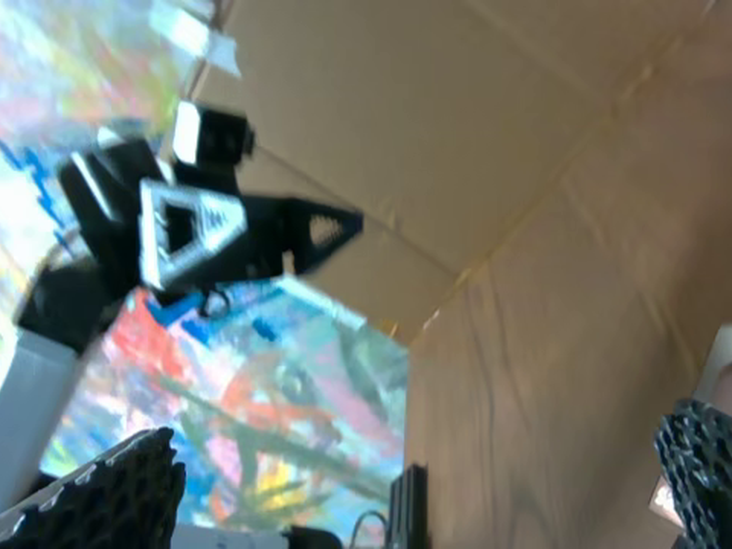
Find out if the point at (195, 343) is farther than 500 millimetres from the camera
Yes
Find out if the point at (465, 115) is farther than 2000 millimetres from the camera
No
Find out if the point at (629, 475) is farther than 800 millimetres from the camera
No
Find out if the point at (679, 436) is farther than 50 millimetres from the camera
Yes
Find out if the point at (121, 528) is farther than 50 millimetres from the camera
Yes
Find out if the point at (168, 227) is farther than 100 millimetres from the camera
Yes
